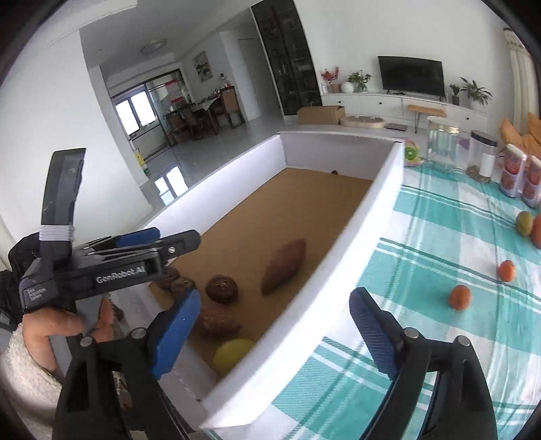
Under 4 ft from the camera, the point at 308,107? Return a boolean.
false
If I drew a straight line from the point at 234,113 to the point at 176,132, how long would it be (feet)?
4.8 ft
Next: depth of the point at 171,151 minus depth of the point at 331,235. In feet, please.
11.8 ft
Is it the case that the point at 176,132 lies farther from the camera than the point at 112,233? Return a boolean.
true
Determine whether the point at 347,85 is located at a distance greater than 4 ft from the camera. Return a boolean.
true
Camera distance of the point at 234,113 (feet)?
12.1 ft
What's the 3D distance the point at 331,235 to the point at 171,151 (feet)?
15.1 ft
